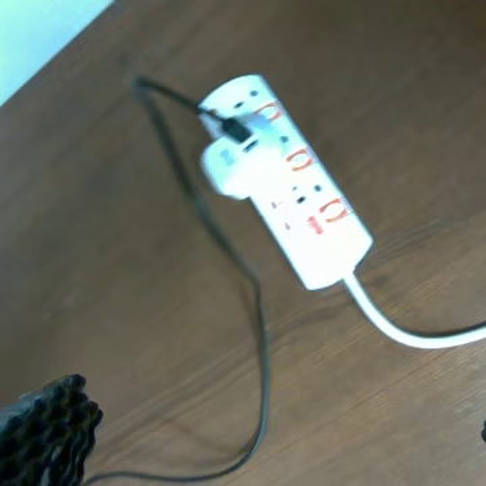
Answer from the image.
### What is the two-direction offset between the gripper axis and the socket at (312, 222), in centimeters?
right 1.0, down 6.8

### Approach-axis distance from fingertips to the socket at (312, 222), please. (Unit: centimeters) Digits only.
27.4

